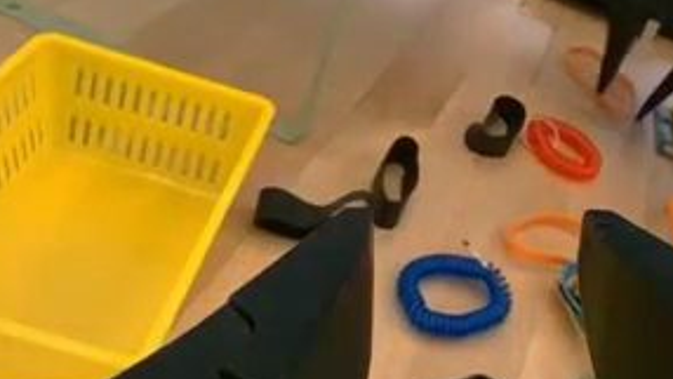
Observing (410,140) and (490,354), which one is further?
(410,140)

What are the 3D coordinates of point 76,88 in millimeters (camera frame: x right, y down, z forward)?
(-130, -52, 392)

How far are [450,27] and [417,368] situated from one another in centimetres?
35.8

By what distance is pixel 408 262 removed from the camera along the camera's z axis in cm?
42.3

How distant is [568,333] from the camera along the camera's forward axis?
0.410 m

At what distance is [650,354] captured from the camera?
0.080 meters

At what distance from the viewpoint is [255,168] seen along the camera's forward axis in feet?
1.482

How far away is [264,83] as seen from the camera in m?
0.520

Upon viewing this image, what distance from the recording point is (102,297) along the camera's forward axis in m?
0.356

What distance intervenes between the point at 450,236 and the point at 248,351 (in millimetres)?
388

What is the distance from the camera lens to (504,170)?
0.511m

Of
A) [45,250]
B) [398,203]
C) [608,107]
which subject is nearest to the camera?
[45,250]

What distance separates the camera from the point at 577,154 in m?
0.544

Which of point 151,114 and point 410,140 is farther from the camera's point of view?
point 410,140

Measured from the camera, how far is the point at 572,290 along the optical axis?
426 mm

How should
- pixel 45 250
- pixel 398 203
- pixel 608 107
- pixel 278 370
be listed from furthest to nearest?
pixel 608 107 → pixel 398 203 → pixel 45 250 → pixel 278 370

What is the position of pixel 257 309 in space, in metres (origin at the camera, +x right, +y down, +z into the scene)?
(-0.007, 0.011, 0.076)

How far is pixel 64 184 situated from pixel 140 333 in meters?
0.096

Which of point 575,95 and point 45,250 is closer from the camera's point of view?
point 45,250

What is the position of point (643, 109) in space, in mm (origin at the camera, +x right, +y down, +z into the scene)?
(241, -62, 577)

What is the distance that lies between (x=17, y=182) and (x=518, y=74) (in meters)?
0.391

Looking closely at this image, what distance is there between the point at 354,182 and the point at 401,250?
0.190 feet

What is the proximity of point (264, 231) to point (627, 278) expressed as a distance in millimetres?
334
